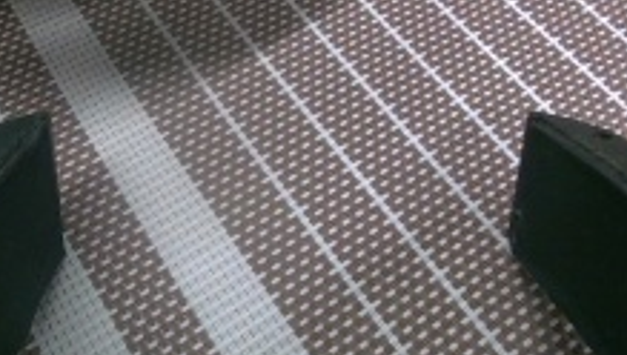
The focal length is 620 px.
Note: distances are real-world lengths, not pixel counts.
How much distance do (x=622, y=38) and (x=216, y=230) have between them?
9.1 centimetres

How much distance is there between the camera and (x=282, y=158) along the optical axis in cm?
11.2

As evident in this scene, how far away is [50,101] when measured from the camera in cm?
11.0

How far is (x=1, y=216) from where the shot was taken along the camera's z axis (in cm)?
6.9

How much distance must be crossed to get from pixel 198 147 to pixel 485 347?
0.057 metres

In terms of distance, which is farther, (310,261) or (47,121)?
(310,261)

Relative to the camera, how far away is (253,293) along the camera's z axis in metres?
0.102

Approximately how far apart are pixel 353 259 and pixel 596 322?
0.122ft

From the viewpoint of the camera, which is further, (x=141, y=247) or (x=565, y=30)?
(x=565, y=30)

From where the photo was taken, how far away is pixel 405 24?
12.7cm

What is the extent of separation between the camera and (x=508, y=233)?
0.111 metres

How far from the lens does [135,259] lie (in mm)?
101

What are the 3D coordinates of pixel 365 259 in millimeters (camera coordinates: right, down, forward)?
(8, 13, 106)

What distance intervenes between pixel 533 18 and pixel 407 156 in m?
0.043

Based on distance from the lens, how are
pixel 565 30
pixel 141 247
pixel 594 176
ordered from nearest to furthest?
pixel 594 176
pixel 141 247
pixel 565 30

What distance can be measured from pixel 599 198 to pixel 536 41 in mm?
61

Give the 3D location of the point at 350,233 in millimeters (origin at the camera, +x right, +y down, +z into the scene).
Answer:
(6, 9, 108)

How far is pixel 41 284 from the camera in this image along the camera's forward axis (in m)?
0.085

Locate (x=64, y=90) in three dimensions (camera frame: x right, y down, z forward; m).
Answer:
(-0.047, -0.016, 0.111)

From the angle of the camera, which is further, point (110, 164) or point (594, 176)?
point (110, 164)

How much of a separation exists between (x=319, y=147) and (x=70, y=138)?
4.5 cm

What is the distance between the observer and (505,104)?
0.122 m

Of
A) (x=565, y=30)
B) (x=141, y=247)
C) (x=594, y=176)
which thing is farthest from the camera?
(x=565, y=30)
